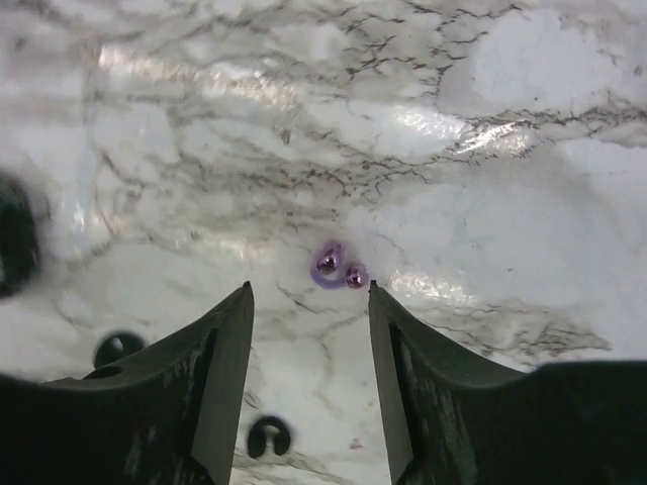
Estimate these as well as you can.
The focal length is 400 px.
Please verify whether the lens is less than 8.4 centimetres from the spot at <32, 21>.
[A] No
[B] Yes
A
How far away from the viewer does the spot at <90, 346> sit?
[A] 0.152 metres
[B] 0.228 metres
B
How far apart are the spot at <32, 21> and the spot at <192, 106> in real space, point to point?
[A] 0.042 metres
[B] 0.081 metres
B
